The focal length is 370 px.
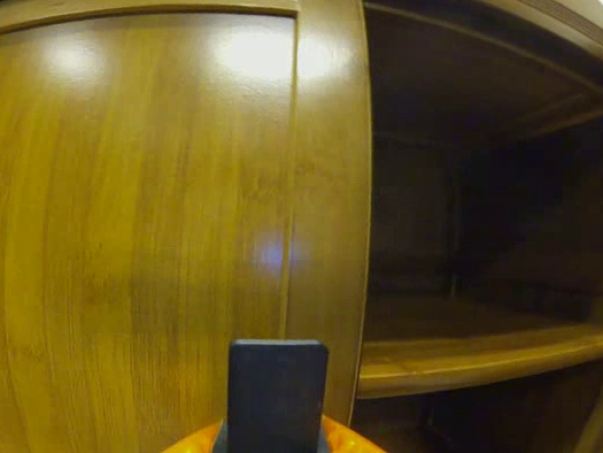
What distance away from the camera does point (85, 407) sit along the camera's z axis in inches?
4.97

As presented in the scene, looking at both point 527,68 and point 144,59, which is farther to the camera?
point 527,68

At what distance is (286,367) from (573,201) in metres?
0.358

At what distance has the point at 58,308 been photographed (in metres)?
0.128

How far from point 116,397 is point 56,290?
6.0 cm

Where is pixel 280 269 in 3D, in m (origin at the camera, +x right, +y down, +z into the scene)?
(-0.008, 0.020, 0.149)

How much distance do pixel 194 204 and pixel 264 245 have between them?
34mm

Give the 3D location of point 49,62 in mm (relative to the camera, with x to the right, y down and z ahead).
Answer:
(-117, -94, 130)

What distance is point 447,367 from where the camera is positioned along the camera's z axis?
16.6 centimetres

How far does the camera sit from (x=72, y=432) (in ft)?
0.402

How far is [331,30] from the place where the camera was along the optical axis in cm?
15.7

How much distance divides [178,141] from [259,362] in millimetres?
103

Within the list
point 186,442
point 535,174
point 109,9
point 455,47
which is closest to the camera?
point 186,442

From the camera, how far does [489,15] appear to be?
17.9 centimetres

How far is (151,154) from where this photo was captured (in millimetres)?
140

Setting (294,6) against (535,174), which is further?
(535,174)

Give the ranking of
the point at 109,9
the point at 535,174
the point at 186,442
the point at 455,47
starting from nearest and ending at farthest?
the point at 186,442
the point at 109,9
the point at 455,47
the point at 535,174

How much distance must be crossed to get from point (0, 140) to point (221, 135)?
0.353ft

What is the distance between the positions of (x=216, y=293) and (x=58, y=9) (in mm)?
189

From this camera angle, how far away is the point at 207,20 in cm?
14.6

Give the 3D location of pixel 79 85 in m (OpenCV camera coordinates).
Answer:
(-0.098, -0.076, 0.134)

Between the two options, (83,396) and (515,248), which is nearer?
(83,396)

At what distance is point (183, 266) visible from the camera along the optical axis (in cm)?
14.1
